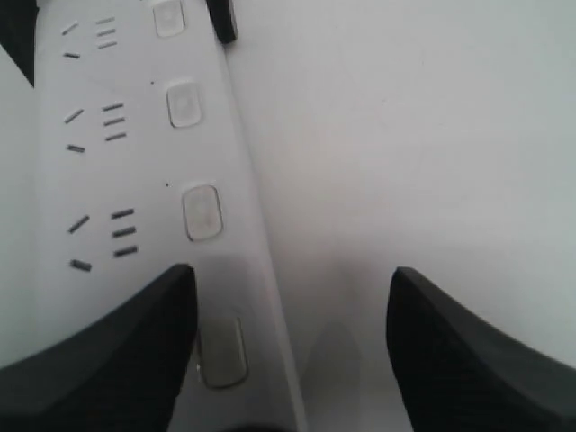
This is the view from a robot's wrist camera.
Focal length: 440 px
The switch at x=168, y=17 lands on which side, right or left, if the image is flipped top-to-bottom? left
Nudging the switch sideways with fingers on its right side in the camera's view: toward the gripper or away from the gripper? away from the gripper
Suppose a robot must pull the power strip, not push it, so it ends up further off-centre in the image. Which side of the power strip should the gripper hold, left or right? left
